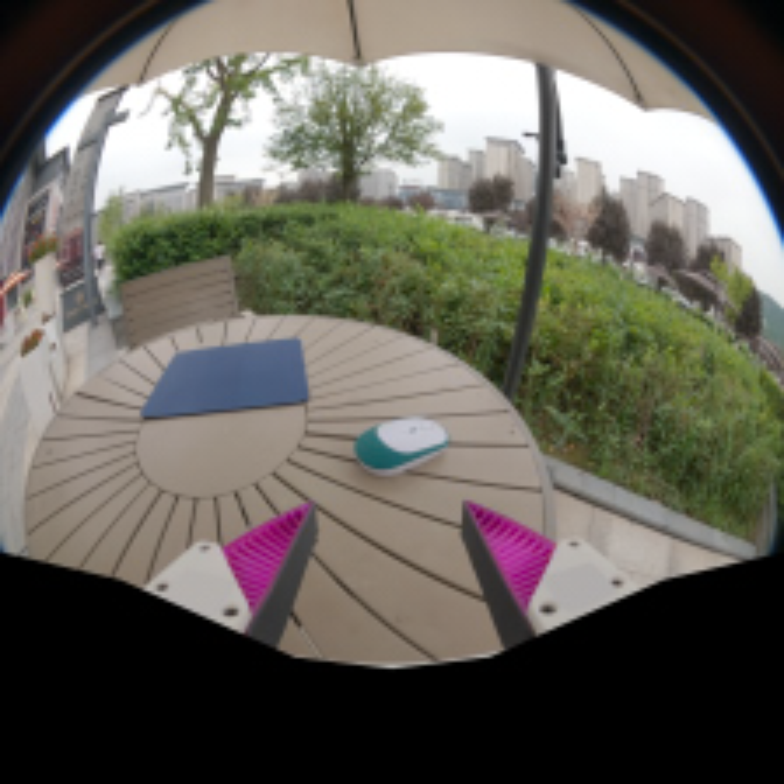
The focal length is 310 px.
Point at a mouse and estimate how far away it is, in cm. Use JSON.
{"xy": [393, 446], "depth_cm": 28.8}
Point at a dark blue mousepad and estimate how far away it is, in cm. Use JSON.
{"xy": [250, 372], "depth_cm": 43.4}
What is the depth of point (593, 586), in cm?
6.4
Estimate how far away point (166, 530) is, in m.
0.20
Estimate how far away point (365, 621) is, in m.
0.17
